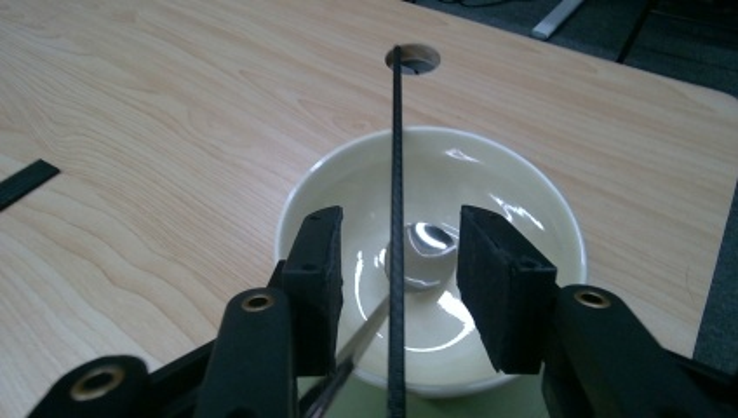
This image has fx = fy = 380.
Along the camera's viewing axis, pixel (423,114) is 30 cm out.
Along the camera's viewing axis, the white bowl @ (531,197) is 17 cm out.
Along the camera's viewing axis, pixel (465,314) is 19 cm out.
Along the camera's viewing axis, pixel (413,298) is 20 cm out.
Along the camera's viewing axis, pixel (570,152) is 27 cm out.
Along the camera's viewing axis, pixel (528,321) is 7 cm out.
